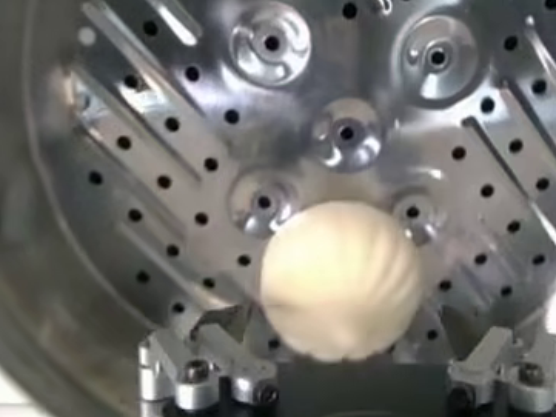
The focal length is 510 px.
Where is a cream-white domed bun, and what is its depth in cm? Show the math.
Pixel: (342, 286)
Endpoints: (261, 281), (419, 281)
Size in pixels = 419 − 261 = 158 px
Real size ≈ 7.2 cm
Depth = focal length × real size / size in pixels = 510 × 7.2 / 158 = 23.2 cm
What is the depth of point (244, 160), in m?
0.23
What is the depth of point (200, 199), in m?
0.24
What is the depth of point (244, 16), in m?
0.21
